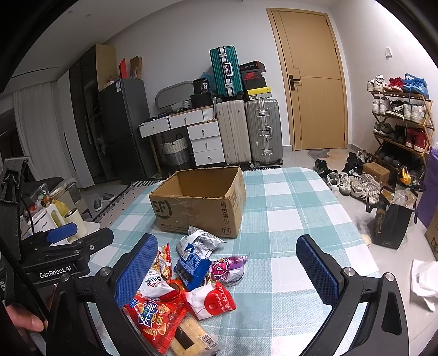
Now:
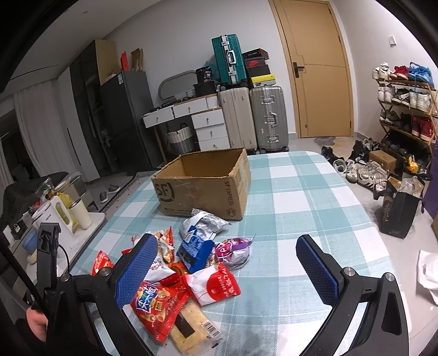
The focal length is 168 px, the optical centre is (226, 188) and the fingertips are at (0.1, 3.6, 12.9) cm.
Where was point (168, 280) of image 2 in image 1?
[167, 297]
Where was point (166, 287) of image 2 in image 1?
[166, 302]
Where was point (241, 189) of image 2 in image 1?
[236, 208]
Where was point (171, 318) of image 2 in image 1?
[171, 331]
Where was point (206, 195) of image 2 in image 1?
[202, 213]
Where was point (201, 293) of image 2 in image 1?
[199, 309]
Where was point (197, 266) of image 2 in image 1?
[195, 283]
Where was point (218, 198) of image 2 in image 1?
[214, 217]
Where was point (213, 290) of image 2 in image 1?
[210, 306]
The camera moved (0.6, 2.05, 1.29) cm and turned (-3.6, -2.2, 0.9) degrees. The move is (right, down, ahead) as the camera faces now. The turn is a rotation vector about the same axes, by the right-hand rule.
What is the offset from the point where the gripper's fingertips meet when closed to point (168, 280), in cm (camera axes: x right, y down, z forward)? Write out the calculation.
In image 1: (167, 297)
Lens distortion: too large to triangulate
Depth ≈ 21.5 cm
Right of the camera ≈ -8.8 cm
Down from the camera ≈ 13.8 cm
From the fingertips = (right, down, depth) − fingertips = (-8.8, 13.8, 21.5) − (0.1, 3.6, 12.9) = (-8.9, 10.2, 8.6) cm
Between the fingers? no
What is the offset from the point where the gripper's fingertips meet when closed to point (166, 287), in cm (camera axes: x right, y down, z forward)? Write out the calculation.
In image 1: (166, 302)
Lens distortion: too large to triangulate
Depth ≈ 20.9 cm
Right of the camera ≈ -9.0 cm
Down from the camera ≈ 14.7 cm
From the fingertips = (right, down, depth) − fingertips = (-9.0, 14.7, 20.9) − (0.1, 3.6, 12.9) = (-9.1, 11.1, 8.0) cm
Between the fingers? no
